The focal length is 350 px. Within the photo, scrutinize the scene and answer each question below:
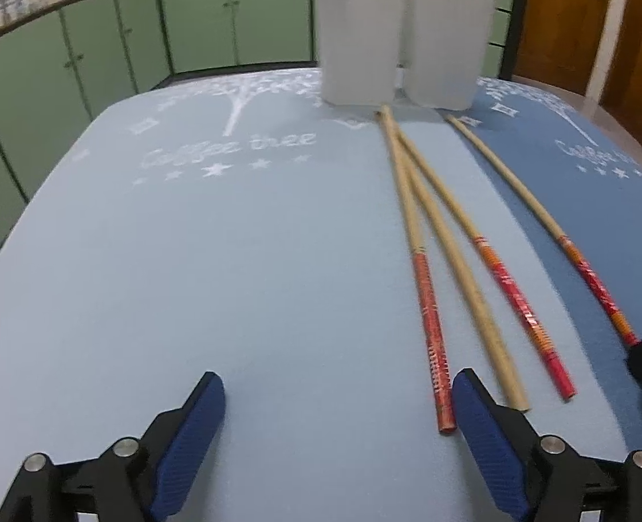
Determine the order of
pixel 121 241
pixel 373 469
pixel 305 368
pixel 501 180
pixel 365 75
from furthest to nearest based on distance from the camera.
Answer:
1. pixel 365 75
2. pixel 501 180
3. pixel 121 241
4. pixel 305 368
5. pixel 373 469

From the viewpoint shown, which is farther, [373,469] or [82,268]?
[82,268]

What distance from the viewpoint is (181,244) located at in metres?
0.17

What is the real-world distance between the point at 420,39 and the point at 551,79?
278.2cm

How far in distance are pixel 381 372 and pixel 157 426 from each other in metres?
0.08

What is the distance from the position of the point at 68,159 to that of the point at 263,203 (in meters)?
0.23

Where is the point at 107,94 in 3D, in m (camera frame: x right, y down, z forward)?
(-1.058, -0.835, 1.360)

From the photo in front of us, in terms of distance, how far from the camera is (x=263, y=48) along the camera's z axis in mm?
1811

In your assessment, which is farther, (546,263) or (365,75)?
(365,75)

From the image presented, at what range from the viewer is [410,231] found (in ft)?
0.56

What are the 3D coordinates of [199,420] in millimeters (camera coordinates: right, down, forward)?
(-37, 46, 92)

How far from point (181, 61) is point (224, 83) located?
2.07 metres

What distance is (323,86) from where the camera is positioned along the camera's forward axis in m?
0.28

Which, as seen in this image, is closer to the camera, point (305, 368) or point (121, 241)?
point (305, 368)

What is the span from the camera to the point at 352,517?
88 mm

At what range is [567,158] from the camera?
0.771 ft

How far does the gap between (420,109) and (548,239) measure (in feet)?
0.55

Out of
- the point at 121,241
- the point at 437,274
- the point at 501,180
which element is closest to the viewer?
the point at 437,274

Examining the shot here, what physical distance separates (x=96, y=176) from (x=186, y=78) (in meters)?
2.20

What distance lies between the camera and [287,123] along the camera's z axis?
257 mm

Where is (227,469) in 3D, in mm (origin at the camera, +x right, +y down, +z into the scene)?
(-32, 69, 100)

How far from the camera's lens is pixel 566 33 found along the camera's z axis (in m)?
1.72

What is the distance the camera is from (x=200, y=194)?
0.20 metres
